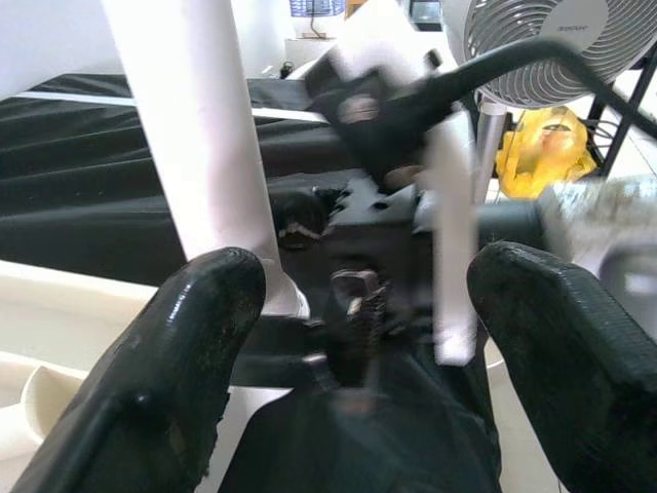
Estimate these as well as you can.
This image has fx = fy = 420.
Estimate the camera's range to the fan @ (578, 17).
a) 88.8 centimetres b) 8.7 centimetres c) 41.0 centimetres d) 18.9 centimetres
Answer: c
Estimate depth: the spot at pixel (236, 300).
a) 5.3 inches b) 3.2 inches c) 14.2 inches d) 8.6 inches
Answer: b
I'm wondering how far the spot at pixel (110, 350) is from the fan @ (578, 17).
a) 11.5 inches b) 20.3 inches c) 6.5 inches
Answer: b
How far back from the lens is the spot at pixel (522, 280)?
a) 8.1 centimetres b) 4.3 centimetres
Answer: a
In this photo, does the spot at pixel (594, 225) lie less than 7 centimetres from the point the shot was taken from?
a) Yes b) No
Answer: b
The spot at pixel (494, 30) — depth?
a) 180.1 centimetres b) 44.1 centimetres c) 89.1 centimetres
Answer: b
